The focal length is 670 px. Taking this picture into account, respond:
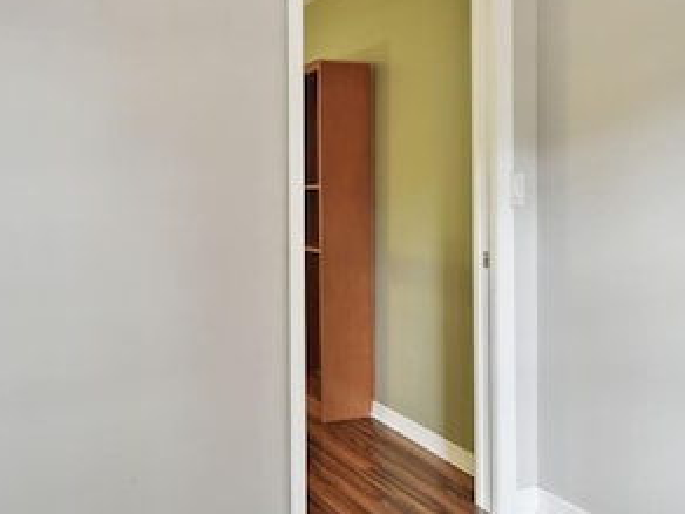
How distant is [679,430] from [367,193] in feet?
6.12

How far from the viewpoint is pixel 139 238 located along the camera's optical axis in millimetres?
1986

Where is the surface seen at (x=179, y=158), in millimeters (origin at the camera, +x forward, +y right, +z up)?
(2033, -517, 310)

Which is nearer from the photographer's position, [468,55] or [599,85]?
[599,85]

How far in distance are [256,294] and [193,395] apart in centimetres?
38

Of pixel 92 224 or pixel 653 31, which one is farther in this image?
pixel 653 31

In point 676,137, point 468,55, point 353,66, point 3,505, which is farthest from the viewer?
point 353,66

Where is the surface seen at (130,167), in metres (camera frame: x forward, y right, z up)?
(1.95, -0.65, 0.27)

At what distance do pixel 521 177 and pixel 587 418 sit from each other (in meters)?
0.89

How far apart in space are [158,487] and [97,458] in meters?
0.22

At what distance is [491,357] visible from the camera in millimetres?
2713

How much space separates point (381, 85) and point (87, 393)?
2330 mm

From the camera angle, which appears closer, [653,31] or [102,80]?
[102,80]

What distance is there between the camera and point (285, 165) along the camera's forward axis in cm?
221

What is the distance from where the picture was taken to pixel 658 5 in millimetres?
2304

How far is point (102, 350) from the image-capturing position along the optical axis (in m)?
1.94

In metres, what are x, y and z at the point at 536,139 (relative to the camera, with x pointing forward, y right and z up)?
(2.72, 0.70, 0.45)

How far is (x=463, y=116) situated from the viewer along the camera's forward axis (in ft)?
10.1

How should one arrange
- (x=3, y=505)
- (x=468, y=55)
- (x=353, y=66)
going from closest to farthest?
(x=3, y=505) < (x=468, y=55) < (x=353, y=66)

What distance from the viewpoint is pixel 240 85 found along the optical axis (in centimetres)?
212

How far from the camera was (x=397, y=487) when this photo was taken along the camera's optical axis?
9.60ft

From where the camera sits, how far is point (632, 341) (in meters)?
2.44

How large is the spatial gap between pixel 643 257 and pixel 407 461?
1.43 metres
